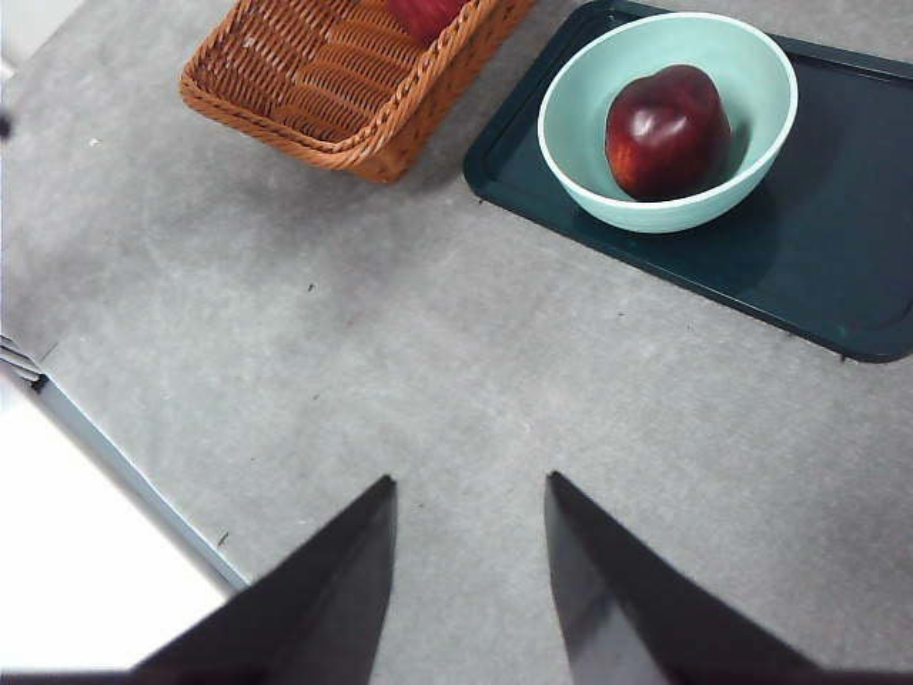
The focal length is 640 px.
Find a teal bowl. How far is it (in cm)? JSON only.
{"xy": [571, 159], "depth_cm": 34.4}
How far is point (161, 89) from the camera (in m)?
0.559
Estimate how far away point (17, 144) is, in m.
0.599
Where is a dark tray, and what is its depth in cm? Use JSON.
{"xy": [842, 286], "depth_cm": 30.5}
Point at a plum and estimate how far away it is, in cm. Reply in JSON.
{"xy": [666, 129], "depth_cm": 30.9}
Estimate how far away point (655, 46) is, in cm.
35.0
